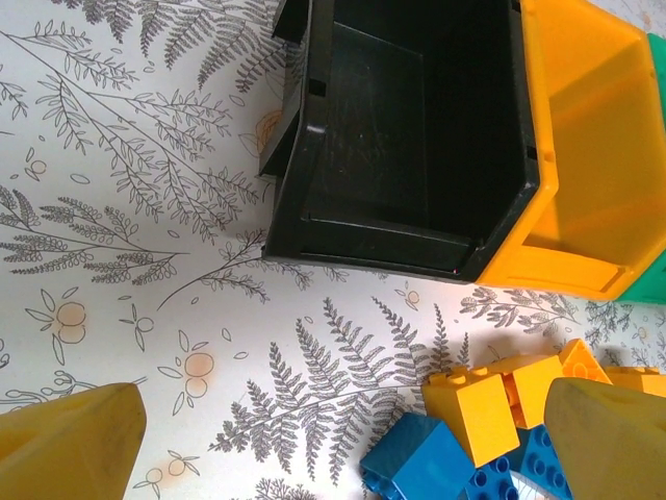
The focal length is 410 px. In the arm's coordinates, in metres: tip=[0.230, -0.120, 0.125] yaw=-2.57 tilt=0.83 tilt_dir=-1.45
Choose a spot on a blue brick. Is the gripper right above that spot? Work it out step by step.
Blue brick: pixel (417, 463)
Going straight down, the gripper lands at: (241, 382)
Error right in the image ≈ 0.077 m
Error up in the image ≈ -0.036 m
Image right, in the arm's axes = (cos(yaw), sin(yaw)) = (cos(-2.57), sin(-2.57)) = (-0.841, -0.541)
Image up, in the arm's axes = (-sin(yaw), cos(yaw)) = (0.541, -0.841)
Move = error right × image right + error up × image up = 0.077 × (-0.841, -0.541) + (-0.036) × (0.541, -0.841) = (-0.084, -0.011) m
New position = tip + move = (0.230, -0.120) + (-0.084, -0.011) = (0.146, -0.131) m
Length of the move = √((-0.084)² + (-0.011)²) = 0.085 m
Lined up (within 0.02 m)? 0.085 ≥ 0.02, so no
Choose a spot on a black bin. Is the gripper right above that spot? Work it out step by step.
Black bin: pixel (401, 151)
Going straight down, the gripper lands at: (241, 382)
Error right in the image ≈ 0.093 m
Error up in the image ≈ 0.140 m
Image right, in the arm's axes = (cos(yaw), sin(yaw)) = (cos(-2.57), sin(-2.57)) = (-0.841, -0.541)
Image up, in the arm's axes = (-sin(yaw), cos(yaw)) = (0.541, -0.841)
Move = error right × image right + error up × image up = 0.093 × (-0.841, -0.541) + 0.140 × (0.541, -0.841) = (-0.002, -0.168) m
New position = tip + move = (0.230, -0.120) + (-0.002, -0.168) = (0.228, -0.288) m
Length of the move = √((-0.002)² + (-0.168)²) = 0.168 m
Lined up (within 0.02 m)? 0.168 ≥ 0.02, so no
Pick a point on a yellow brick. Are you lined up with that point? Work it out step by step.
Yellow brick: pixel (468, 400)
Going straight down, the gripper lands at: (241, 382)
Error right in the image ≈ 0.109 m
Error up in the image ≈ -0.010 m
Image right, in the arm's axes = (cos(yaw), sin(yaw)) = (cos(-2.57), sin(-2.57)) = (-0.841, -0.541)
Image up, in the arm's axes = (-sin(yaw), cos(yaw)) = (0.541, -0.841)
Move = error right × image right + error up × image up = 0.109 × (-0.841, -0.541) + (-0.010) × (0.541, -0.841) = (-0.097, -0.051) m
New position = tip + move = (0.230, -0.120) + (-0.097, -0.051) = (0.133, -0.171) m
Length of the move = √((-0.097)² + (-0.051)²) = 0.110 m
Lined up (within 0.02 m)? 0.110 ≥ 0.02, so no
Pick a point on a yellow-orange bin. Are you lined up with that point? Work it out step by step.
Yellow-orange bin: pixel (590, 231)
Going straight down, the gripper lands at: (241, 382)
Error right in the image ≈ 0.233 m
Error up in the image ≈ 0.096 m
Image right, in the arm's axes = (cos(yaw), sin(yaw)) = (cos(-2.57), sin(-2.57)) = (-0.841, -0.541)
Image up, in the arm's axes = (-sin(yaw), cos(yaw)) = (0.541, -0.841)
Move = error right × image right + error up × image up = 0.233 × (-0.841, -0.541) + 0.096 × (0.541, -0.841) = (-0.144, -0.207) m
New position = tip + move = (0.230, -0.120) + (-0.144, -0.207) = (0.086, -0.327) m
Length of the move = √((-0.144)² + (-0.207)²) = 0.252 m
Lined up (within 0.02 m)? 0.252 ≥ 0.02, so no
